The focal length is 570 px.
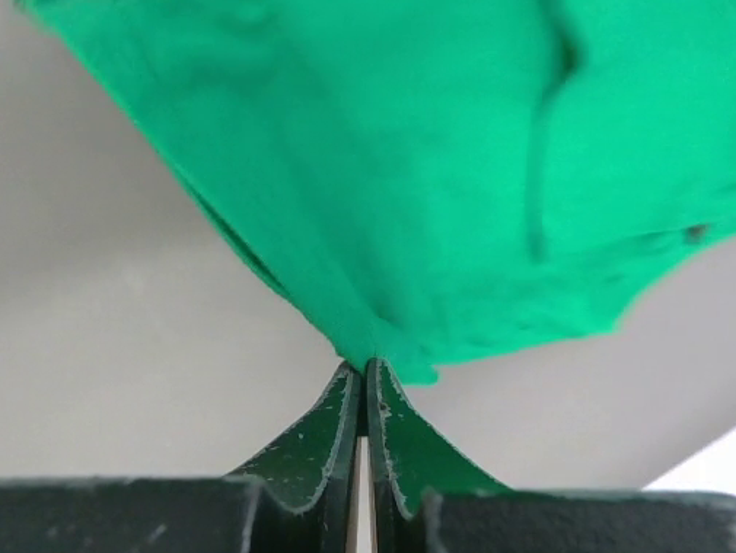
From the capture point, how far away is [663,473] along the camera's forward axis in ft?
1.45

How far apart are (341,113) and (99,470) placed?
19.5cm

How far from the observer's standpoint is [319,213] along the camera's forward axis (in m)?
0.26

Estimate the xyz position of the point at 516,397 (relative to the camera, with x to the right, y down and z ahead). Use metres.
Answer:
(0.091, 0.074, 0.346)

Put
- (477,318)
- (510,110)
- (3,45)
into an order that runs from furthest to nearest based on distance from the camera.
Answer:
(477,318), (510,110), (3,45)

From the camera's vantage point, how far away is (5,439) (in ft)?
0.79

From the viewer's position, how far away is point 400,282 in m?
0.28

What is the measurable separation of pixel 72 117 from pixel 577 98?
222 millimetres

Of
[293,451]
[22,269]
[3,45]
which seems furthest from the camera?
[22,269]

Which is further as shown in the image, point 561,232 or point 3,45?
point 561,232

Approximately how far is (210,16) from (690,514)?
22.6cm

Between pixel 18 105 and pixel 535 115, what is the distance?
0.705 ft

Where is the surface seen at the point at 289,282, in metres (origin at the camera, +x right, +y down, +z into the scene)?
(-0.034, 0.003, 0.248)

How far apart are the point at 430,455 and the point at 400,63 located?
196 mm

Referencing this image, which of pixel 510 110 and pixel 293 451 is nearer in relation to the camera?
pixel 293 451

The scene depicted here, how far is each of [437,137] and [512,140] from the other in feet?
0.13

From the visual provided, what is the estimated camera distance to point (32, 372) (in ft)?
0.77

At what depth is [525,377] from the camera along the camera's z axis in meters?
0.34

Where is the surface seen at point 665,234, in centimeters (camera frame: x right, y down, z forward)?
(17.7, -2.5, 33.6)

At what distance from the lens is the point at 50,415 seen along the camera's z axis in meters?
0.24

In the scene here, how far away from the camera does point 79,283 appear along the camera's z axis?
0.23m

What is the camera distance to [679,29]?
0.29 metres

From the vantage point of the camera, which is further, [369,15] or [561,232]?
[561,232]
